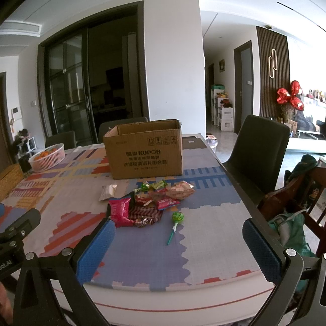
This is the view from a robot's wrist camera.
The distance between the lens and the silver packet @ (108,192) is 0.40 meters.
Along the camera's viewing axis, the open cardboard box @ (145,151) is 0.44 meters out.
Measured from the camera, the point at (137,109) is 1.72 meters away.
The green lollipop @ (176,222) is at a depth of 0.30 meters.
